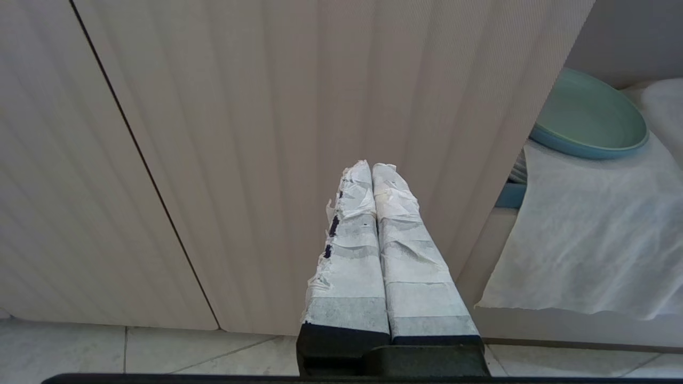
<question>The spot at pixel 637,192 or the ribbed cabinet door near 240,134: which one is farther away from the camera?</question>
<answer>Farther: the spot at pixel 637,192</answer>
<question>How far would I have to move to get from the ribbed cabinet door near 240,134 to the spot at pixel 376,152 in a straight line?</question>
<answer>Just about 0.139 m.</answer>
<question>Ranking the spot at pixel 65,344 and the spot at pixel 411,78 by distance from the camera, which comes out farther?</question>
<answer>The spot at pixel 65,344 is the more distant one.</answer>
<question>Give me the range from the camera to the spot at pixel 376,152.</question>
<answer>Somewhere near 0.361 m.</answer>
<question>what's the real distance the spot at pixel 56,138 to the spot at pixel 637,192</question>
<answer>approx 0.672 m</answer>
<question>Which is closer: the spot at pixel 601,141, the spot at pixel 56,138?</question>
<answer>Pretty sure it's the spot at pixel 56,138.</answer>
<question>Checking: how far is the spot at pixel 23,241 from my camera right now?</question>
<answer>Somewhere near 0.495 m.</answer>
